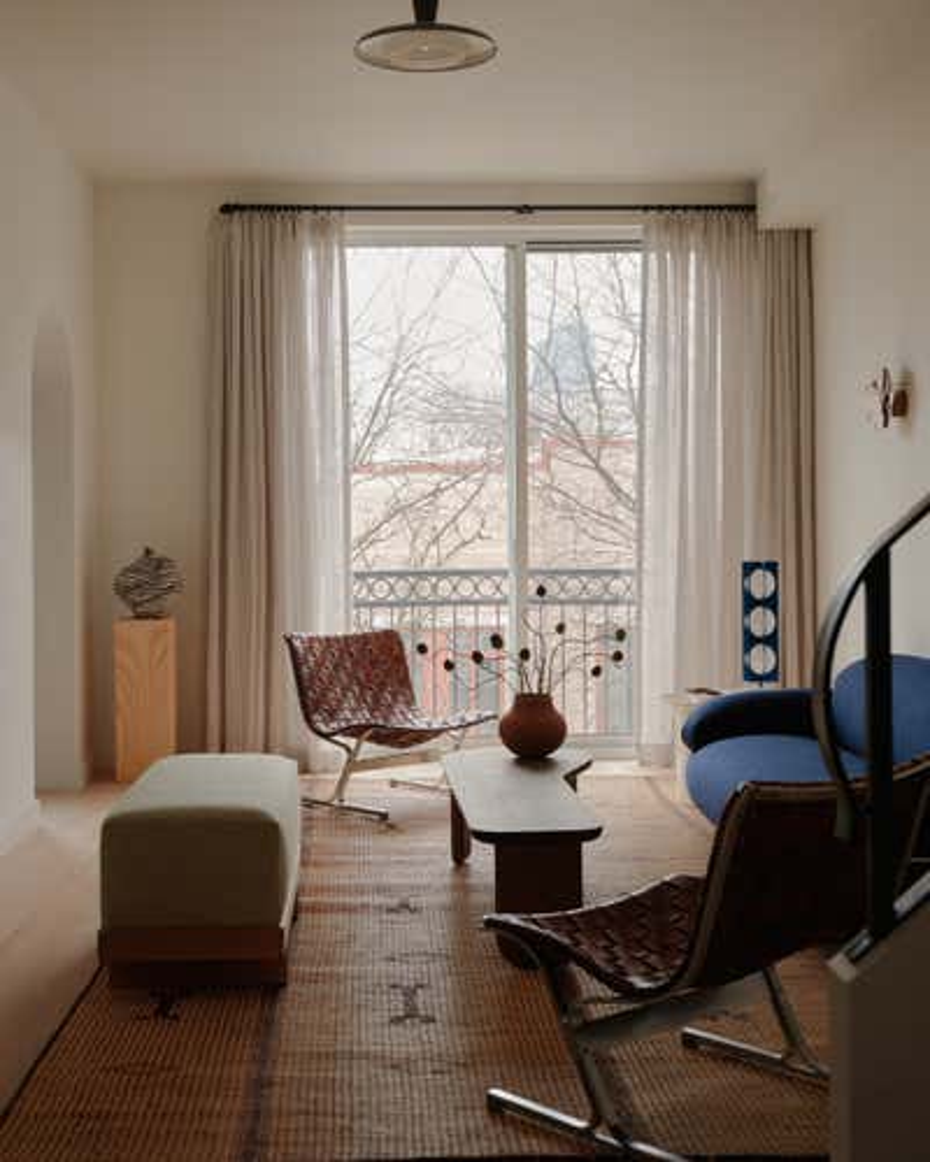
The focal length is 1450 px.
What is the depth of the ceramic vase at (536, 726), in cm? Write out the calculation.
Opposite edges: (498, 727), (567, 728)
True size: about 24.2 cm
Size in the image = sqrt((567 - 498)^2 + (728 - 727)^2) = 69 px
Distance from the camera = focal length * true size / size in the image = 1450 * 24.2 / 69 = 508.6 cm
